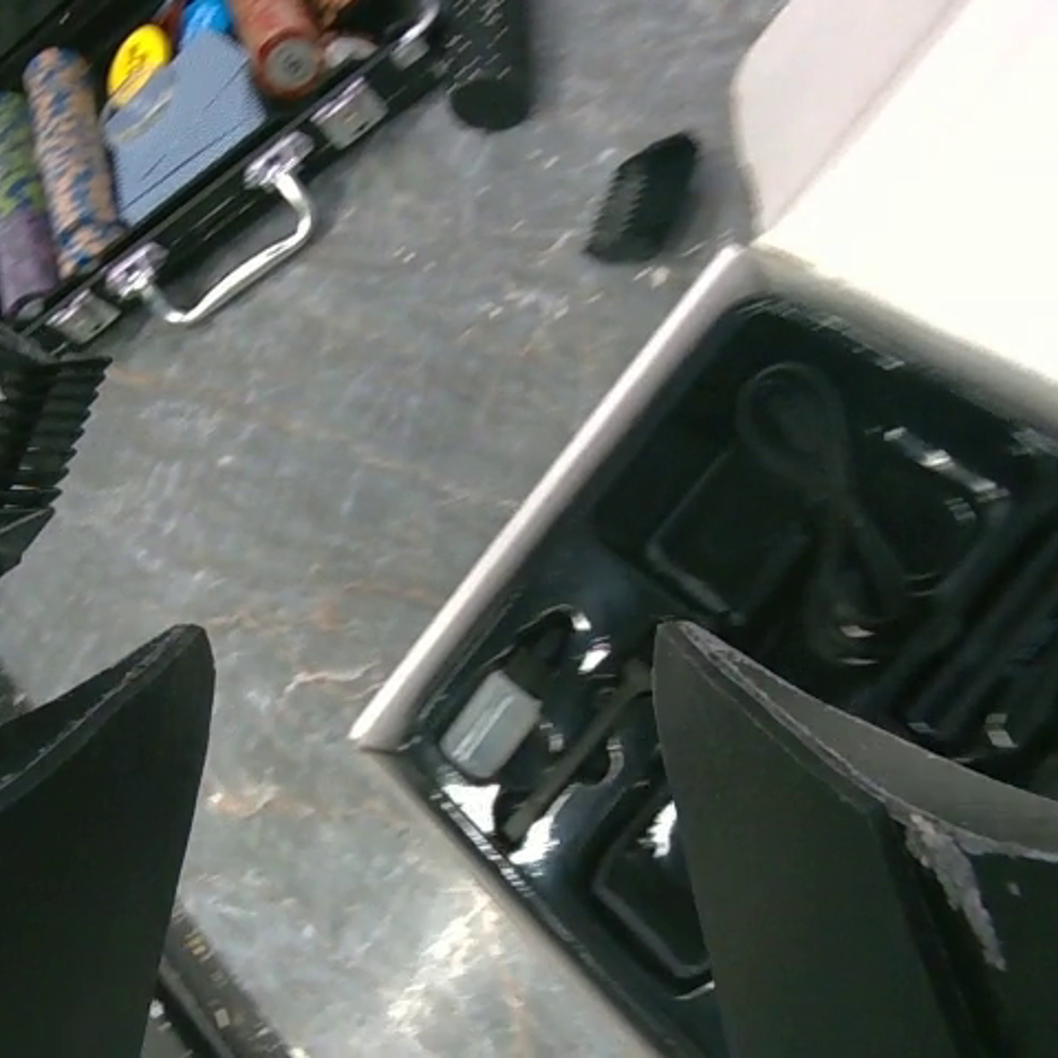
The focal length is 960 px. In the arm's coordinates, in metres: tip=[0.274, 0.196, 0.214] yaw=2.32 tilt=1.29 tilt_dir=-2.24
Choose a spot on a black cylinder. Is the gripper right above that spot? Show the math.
Black cylinder: at (474, 71)
Going straight down, the gripper lands at: (714, 775)
Gap right in the image ≈ -0.064 m
Gap up in the image ≈ 0.298 m
Image right, in the arm's axes = (cos(yaw), sin(yaw)) = (cos(2.32), sin(2.32)) = (-0.681, 0.732)
Image up, in the arm's axes = (-sin(yaw), cos(yaw)) = (-0.732, -0.681)
Move = gap right × image right + gap up × image up = -0.064 × (-0.681, 0.732) + 0.298 × (-0.732, -0.681) = (-0.175, -0.250) m
New position = tip + move = (0.274, 0.196) + (-0.175, -0.250) = (0.099, -0.054) m
Length of the move = √((-0.175)² + (-0.250)²) = 0.305 m
Lined up (within 0.02 m)? 0.305 ≥ 0.02, so no
